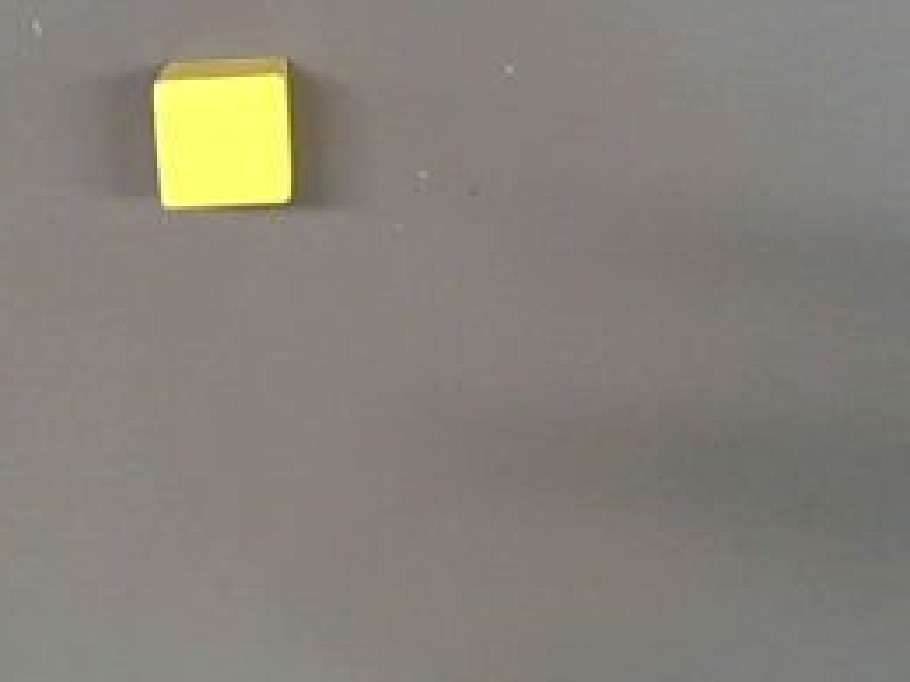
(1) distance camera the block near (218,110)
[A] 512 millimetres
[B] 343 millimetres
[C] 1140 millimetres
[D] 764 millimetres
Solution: A
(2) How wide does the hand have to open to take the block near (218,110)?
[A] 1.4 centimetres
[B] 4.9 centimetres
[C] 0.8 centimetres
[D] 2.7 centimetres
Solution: B
